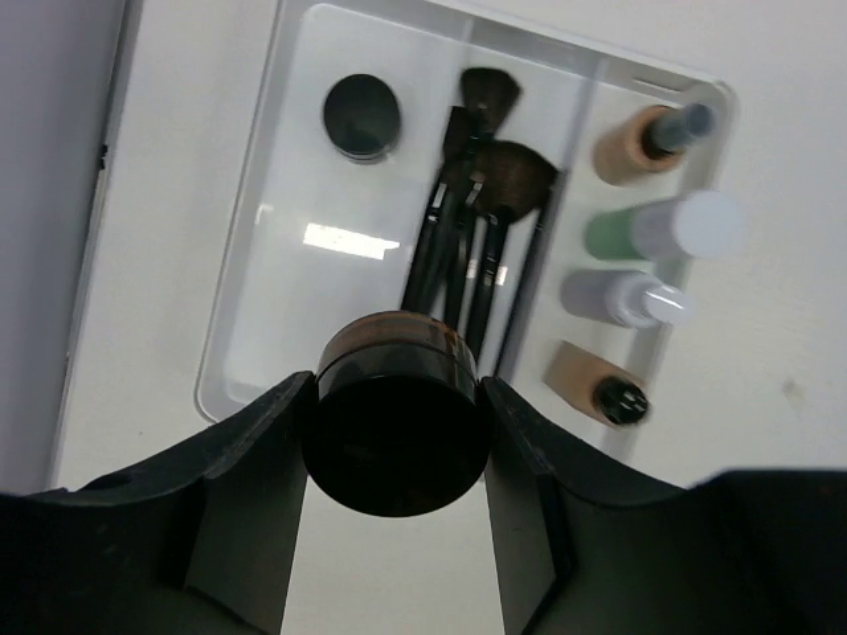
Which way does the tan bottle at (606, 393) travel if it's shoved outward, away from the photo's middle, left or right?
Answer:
Right
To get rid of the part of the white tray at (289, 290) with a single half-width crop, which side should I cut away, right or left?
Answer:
Left
